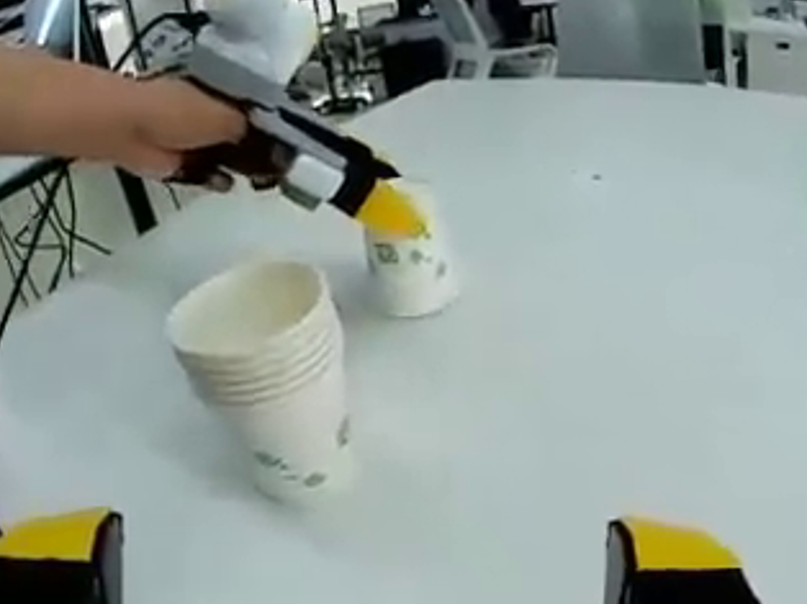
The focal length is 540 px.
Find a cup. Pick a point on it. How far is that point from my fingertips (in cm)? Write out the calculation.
Where the fingertips would meet: pixel (404, 482), depth ~ 12.8 cm
Cup: pixel (417, 281), depth ~ 38.4 cm
Forward = object depth - fingertip depth = 38.4 - 12.8 = 25.6 cm
Right of the fingertips ~ 3.0 cm
Down from the fingertips ~ -4.1 cm
Total distance = sqrt(forward**2 + right**2 + down**2) = sqrt(25.6**2 + 3.0**2 + (-4.1)**2) = 26.1 cm
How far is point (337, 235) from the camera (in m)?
0.554
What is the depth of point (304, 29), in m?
0.310
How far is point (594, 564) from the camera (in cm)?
19.4
